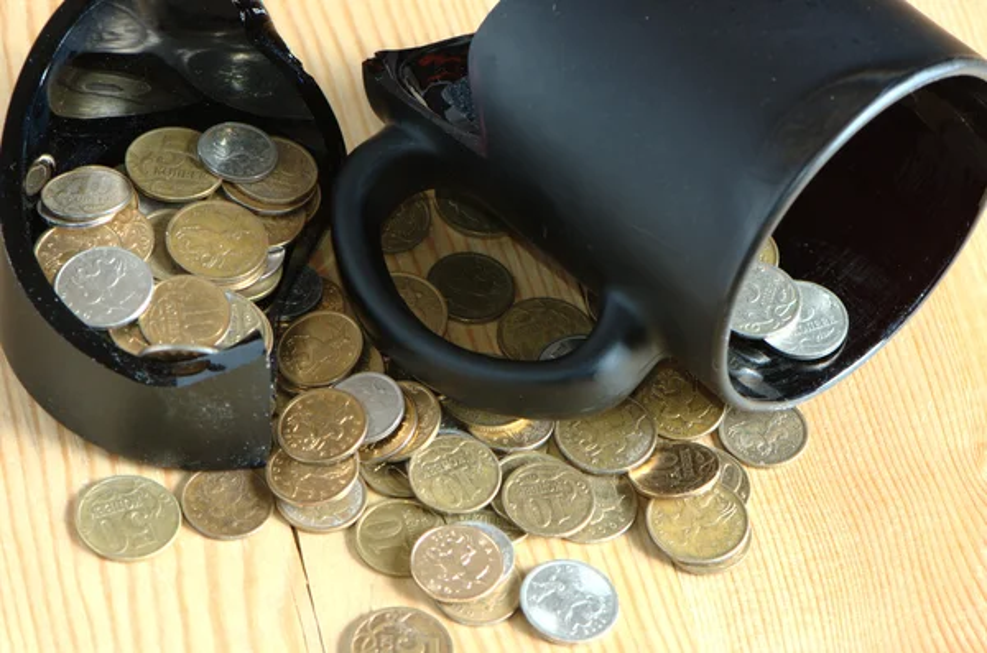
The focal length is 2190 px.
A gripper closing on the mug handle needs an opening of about 3.9 centimetres.
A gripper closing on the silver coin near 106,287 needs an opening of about 1.8 centimetres.
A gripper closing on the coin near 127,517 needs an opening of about 1.9 centimetres.
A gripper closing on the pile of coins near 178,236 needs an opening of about 5.4 centimetres.
